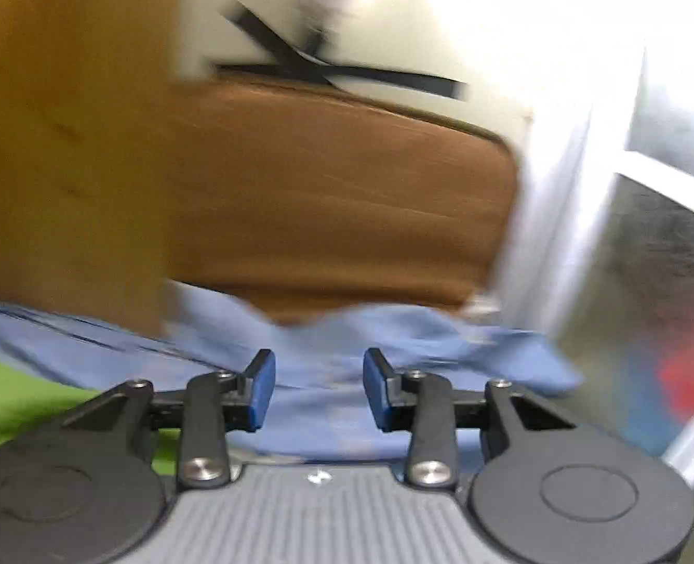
The brown cushion @ (x=325, y=203) is at a depth of 0.33 m.
The picture puts the spot at (x=505, y=38) at a depth of 0.30 m.
The distance separating the spot at (x=433, y=89) and the brown cushion @ (x=325, y=203) is roughly 0.14 m.
In this image, the depth of the spot at (x=590, y=124) is roughly 0.32 m.
The 3D distance between the spot at (x=117, y=109) and the spot at (x=505, y=38) comes to 0.37 m.
Of the spot at (x=117, y=109) and the spot at (x=433, y=89), the one nearer the lens is the spot at (x=117, y=109).
The camera is separated from the spot at (x=352, y=51) by 0.28 m.
